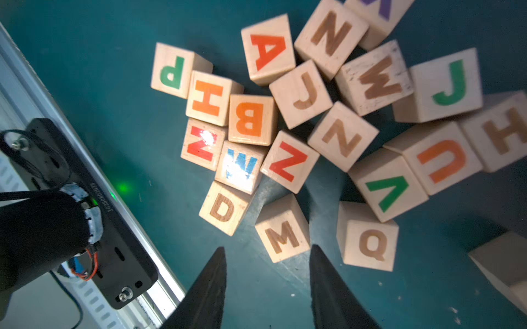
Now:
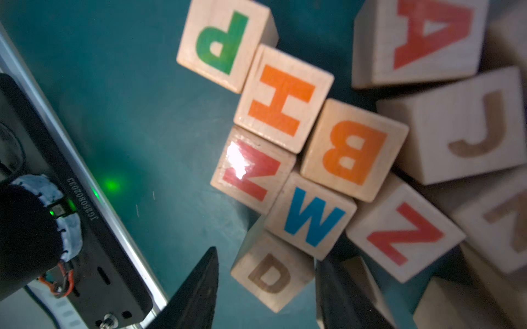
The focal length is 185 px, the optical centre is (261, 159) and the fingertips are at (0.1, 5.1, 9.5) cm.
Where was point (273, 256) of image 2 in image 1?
[221, 194]
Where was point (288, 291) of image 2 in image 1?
[234, 216]
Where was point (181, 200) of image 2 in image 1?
[169, 183]
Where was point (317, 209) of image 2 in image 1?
[242, 160]
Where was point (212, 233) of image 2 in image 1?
[192, 203]
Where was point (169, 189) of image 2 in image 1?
[160, 177]
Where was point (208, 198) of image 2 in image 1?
[187, 178]
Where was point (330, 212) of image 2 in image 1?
[249, 160]
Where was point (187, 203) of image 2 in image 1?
[173, 184]
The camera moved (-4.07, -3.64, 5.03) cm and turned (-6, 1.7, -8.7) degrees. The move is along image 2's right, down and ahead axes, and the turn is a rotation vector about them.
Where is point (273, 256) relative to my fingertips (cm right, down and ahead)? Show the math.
In image 1: (221, 194)
Lens distortion: small
With the camera's turn undone = (221, 194) rotated by (6, -1.7, 8.7) degrees = (212, 168)
Parallax in y = 168 - 256 = -88 px
Pixels from centre = 168 - 159 = 9 px
Depth = (focal length × move down - pixels from centre × move ahead) / parallax = (185 × (-3.64) - 9 × 5.03) / (-88) = (-673.4 - 45.27) / (-88) = -718.67 / (-88) = 8.2 cm
Right of the camera ≈ 0.5 cm
Down from the camera ≈ 4.0 cm
From the fingertips = (right, down, depth) - fingertips = (0.5, 4.0, 8.2) - (0.1, 5.1, 9.5) = (0.4, -1.1, -1.3) cm
Is that point where the fingertips would close? maybe
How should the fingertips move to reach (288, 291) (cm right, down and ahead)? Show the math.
In image 1: (234, 216)
Lens distortion: small
With the camera's turn undone = (234, 216) rotated by (6, -1.7, 8.7) degrees = (222, 191)
Parallax in y = 191 - 291 = -100 px
Pixels from centre = 191 - 159 = 32 px
Depth = (focal length × move down - pixels from centre × move ahead) / parallax = (185 × (-3.64) - 32 × 5.03) / (-100) = (-673.4 - 160.96) / (-100) = -834.36 / (-100) = 8.3 cm
Right of the camera ≈ 1.2 cm
Down from the camera ≈ 5.6 cm
From the fingertips = (right, down, depth) - fingertips = (1.2, 5.6, 8.3) - (0.1, 5.1, 9.5) = (1.1, 0.5, -1.2) cm
Is that point where the fingertips would close? yes
